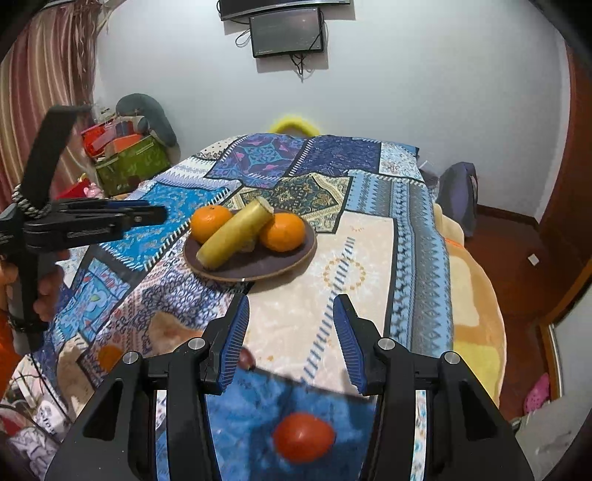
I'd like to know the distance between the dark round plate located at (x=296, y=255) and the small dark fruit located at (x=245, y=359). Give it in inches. The small dark fruit located at (x=245, y=359) lies at a distance from the dark round plate located at (x=296, y=255) of about 6.0 in.
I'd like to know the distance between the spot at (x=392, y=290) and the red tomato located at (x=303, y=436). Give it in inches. The red tomato located at (x=303, y=436) lies at a distance from the spot at (x=392, y=290) of about 7.6 in.
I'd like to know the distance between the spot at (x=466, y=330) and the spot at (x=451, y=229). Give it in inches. The spot at (x=451, y=229) lies at a distance from the spot at (x=466, y=330) of about 10.3 in.
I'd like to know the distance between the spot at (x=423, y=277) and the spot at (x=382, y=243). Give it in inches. The spot at (x=382, y=243) lies at a distance from the spot at (x=423, y=277) of about 3.2 in.
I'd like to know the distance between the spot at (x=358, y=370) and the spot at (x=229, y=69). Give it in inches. The spot at (x=229, y=69) lies at a distance from the spot at (x=358, y=370) of about 61.3 in.
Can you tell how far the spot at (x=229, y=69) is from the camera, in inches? From where the picture was taken, the spot at (x=229, y=69) is about 42.1 in away.
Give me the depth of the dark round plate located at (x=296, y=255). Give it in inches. The dark round plate located at (x=296, y=255) appears at a camera distance of 12.0 in.
